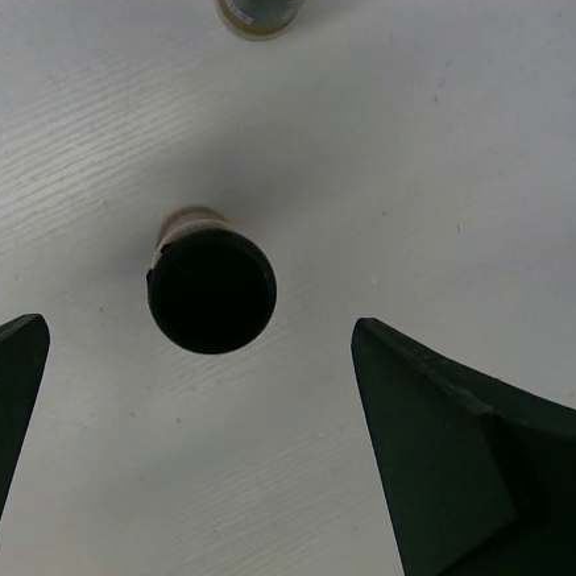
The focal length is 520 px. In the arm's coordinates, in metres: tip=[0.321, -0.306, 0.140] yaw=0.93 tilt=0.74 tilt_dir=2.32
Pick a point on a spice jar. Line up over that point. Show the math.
Spice jar: at (212, 289)
Spot straight below the gripper: (195, 317)
Gap right in the image ~ 0.006 m
Gap up in the image ~ 0.009 m
Image right, in the arm's axes = (cos(yaw), sin(yaw)) = (cos(0.93), sin(0.93)) = (0.598, 0.802)
Image up, in the arm's axes = (-sin(yaw), cos(yaw)) = (-0.802, 0.598)
Move = gap right * image right + gap up * image up = 0.006 * (0.598, 0.802) + 0.009 * (-0.802, 0.598) = (-0.004, 0.010) m
Goal = tip + move = (0.321, -0.306) + (-0.004, 0.010) = (0.317, -0.296) m
Distance to move = sqrt((-0.004)**2 + 0.010**2) = 0.011 m
Lined up before the move (within 0.02 m)? 0.011 < 0.02, so yes
